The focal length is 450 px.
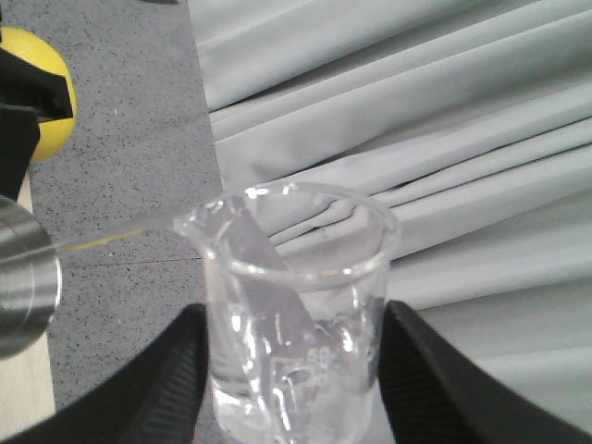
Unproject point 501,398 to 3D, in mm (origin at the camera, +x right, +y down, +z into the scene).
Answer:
(33, 30, 74)

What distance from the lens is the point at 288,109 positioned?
1.987 ft

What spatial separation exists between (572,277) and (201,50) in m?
0.56

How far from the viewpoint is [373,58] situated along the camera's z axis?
59.8 centimetres

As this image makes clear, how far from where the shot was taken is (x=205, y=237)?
12.5 cm

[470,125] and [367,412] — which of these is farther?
[470,125]

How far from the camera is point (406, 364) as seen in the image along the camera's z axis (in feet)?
0.31

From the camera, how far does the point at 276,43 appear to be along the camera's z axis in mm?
619

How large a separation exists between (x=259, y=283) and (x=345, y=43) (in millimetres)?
546

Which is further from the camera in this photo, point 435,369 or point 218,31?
point 218,31

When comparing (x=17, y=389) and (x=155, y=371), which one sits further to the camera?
(x=17, y=389)

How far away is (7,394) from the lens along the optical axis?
0.894 ft

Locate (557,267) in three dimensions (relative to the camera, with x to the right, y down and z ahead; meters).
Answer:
(0.271, 0.058, 0.481)

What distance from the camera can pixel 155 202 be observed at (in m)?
0.48

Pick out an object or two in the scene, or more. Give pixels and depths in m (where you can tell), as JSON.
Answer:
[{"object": "glass beaker", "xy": [294, 324]}, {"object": "fine stream", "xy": [112, 234], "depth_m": 0.401}, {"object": "jigger", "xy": [23, 278], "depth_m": 0.133}]

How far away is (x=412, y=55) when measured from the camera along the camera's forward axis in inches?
21.50

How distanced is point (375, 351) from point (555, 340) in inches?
19.01

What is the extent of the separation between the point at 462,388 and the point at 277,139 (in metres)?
0.55
